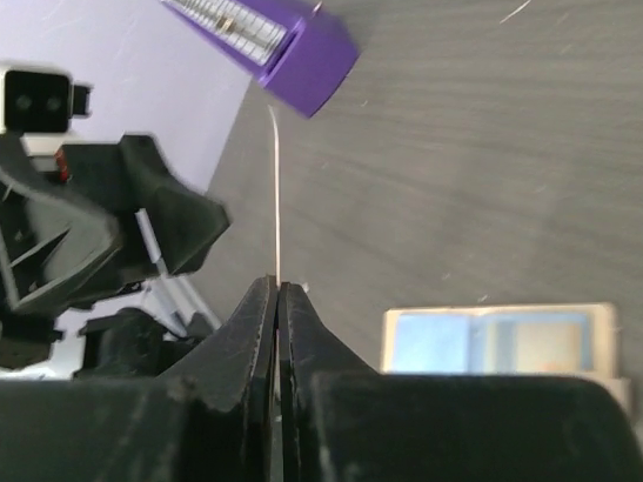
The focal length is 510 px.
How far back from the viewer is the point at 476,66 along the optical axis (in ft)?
1.302

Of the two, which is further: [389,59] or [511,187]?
[389,59]

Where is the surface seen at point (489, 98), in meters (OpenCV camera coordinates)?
(0.122, -0.104, 0.377)

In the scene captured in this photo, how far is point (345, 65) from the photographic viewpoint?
20.77 inches

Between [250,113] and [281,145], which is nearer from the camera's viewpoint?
[281,145]

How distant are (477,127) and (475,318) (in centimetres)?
14.1

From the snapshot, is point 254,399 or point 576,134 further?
point 576,134

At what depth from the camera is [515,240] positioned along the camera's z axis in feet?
1.087

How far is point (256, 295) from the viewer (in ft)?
0.415

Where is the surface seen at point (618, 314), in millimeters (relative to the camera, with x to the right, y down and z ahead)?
(154, 38, 274)

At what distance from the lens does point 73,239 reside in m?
0.226

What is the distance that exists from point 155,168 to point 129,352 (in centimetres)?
24.7

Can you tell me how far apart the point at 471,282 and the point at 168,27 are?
1.891 ft

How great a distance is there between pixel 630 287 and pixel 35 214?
306 millimetres

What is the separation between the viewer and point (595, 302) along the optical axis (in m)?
0.284

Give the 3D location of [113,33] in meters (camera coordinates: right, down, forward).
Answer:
(-0.284, -0.283, 0.666)

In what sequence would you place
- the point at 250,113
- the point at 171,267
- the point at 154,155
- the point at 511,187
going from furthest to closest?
the point at 250,113 → the point at 511,187 → the point at 154,155 → the point at 171,267

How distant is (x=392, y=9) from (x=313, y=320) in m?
0.470

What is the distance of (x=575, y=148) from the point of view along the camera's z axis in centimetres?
31.6

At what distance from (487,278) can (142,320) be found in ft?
1.097

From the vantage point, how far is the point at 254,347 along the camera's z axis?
92mm

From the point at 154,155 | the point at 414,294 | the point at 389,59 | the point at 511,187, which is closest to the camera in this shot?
the point at 154,155

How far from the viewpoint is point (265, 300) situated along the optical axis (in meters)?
0.123
